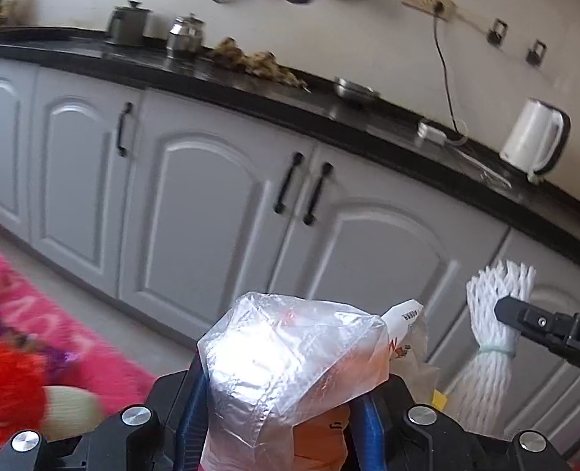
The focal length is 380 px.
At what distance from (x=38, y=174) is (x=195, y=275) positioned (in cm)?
58.7

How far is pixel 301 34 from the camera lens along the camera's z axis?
1.118 metres

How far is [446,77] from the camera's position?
3.411 feet

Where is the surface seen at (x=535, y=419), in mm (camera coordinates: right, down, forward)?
(654, 471, 750)

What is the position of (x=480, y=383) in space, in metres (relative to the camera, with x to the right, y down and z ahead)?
(0.127, 0.095, 0.212)

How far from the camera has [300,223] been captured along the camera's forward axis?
2.453 ft

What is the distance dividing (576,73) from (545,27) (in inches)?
7.05

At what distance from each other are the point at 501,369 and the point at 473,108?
1.064m

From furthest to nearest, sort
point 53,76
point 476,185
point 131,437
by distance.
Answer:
1. point 53,76
2. point 476,185
3. point 131,437

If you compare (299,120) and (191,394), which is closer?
(191,394)

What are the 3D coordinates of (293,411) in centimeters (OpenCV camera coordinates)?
(0.1, 4.4, 8.7)

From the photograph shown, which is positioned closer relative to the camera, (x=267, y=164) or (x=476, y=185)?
(x=476, y=185)

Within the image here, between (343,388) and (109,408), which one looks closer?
(343,388)

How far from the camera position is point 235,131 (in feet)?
2.345

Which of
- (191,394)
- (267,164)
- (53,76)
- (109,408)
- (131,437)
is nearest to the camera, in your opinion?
(131,437)

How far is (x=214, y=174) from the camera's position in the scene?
763 millimetres

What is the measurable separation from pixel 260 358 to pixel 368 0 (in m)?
1.240

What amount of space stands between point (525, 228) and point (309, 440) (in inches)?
26.13

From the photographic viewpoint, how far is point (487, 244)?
648 mm

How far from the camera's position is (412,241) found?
0.693 metres

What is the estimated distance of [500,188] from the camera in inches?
24.78

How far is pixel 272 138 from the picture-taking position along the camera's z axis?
699 millimetres

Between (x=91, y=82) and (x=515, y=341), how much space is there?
93.7 cm
